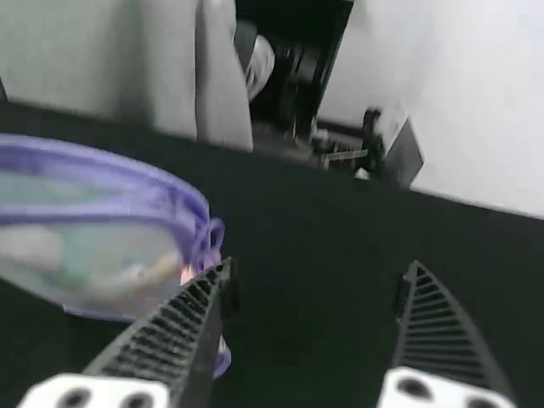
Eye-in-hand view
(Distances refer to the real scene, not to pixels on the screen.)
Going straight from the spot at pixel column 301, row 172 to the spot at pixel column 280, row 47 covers one hundred thirty-one centimetres.
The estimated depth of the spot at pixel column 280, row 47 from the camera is one hundred sixty-three centimetres.
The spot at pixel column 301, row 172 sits forty-eight centimetres from the camera.
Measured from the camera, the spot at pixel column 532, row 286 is forty-two centimetres away.
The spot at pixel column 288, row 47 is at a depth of one hundred sixty-two centimetres.
